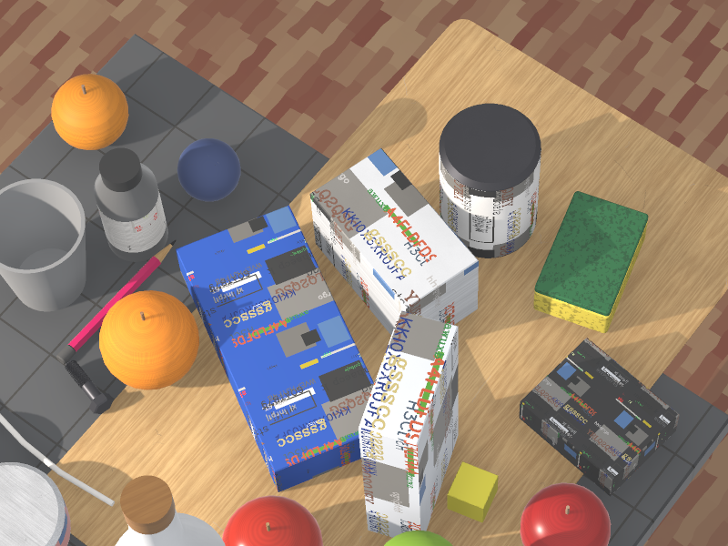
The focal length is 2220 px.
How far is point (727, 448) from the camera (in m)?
2.440
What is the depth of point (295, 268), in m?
1.639
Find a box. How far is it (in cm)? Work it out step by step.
Position in the image: (280, 344)
Opposite edges: (233, 227), (339, 467)
Size in the image = √((339 - 233)² + (467 - 227)²) = 262 px
True size ≈ 20.0 cm
Depth = focal length · true size / size in the image = 2220 · 20.0 / 262 = 169.5 cm
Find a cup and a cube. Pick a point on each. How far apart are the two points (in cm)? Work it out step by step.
Cup: at (41, 241), depth ≈ 168.8 cm
Cube: at (472, 491), depth ≈ 156.3 cm
Gap in the image plane ≈ 36.8 cm
Depth gap = 168.8 - 156.3 = 12.5 cm
Distance = √(gap in the image plane² + depth gap²) = √(36.8² + 12.5²) = 38.9 cm
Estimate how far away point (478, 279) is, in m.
1.673
